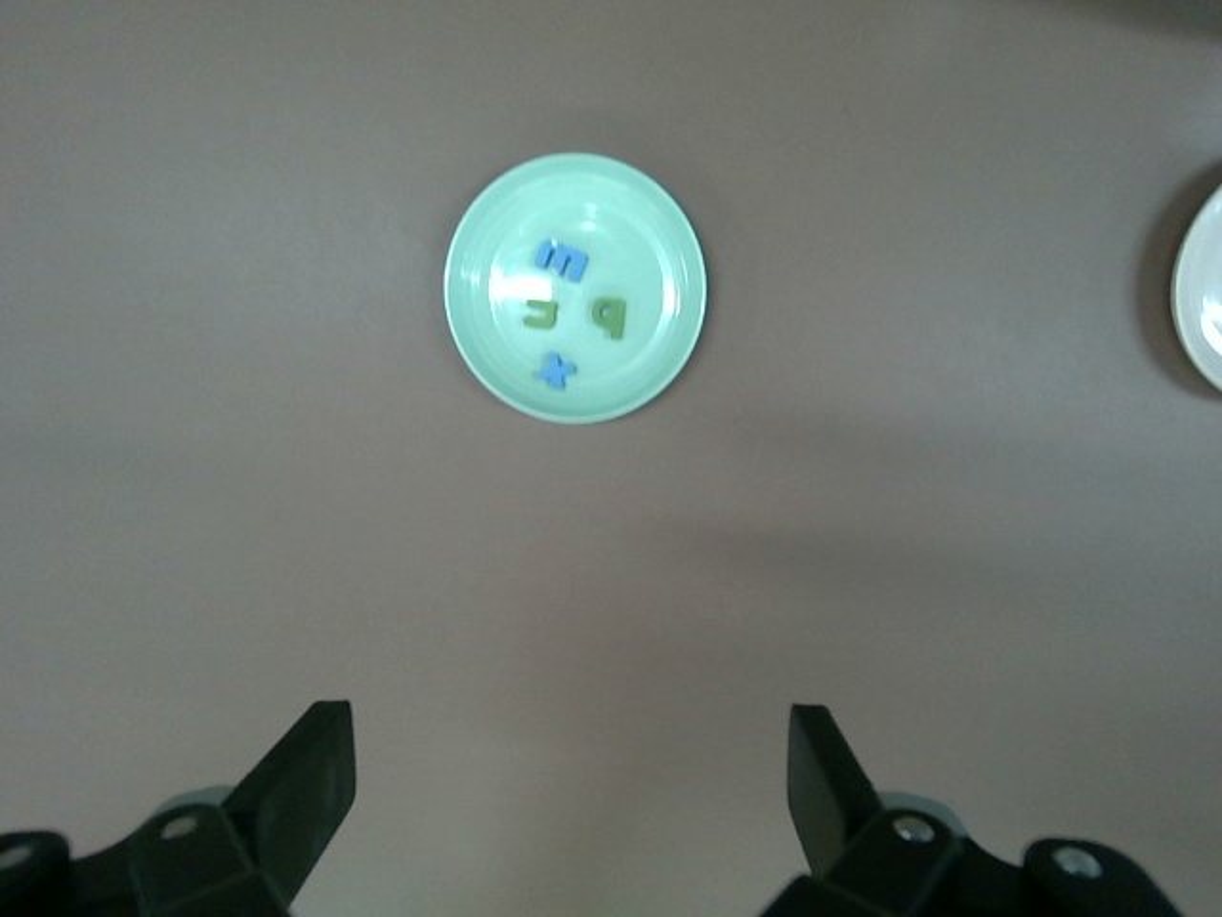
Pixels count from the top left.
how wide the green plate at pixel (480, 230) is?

Around 20.1 centimetres.

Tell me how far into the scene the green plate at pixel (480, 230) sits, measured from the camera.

Around 56.6 centimetres.

